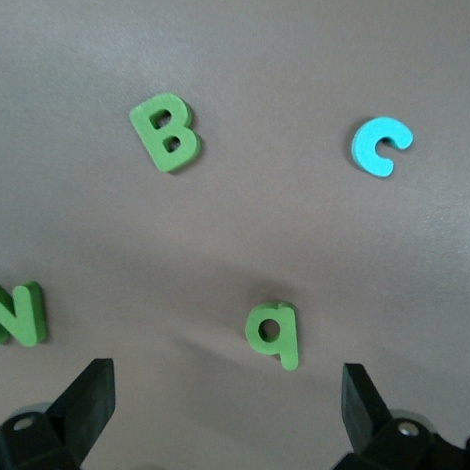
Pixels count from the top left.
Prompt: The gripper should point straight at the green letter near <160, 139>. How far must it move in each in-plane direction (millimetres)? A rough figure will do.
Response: Left by 31 mm, up by 103 mm.

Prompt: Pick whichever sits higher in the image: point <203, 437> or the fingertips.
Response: The fingertips.

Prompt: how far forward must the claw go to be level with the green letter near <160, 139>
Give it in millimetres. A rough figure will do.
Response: 16 mm.

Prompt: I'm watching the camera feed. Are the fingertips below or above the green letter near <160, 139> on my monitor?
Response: Below.

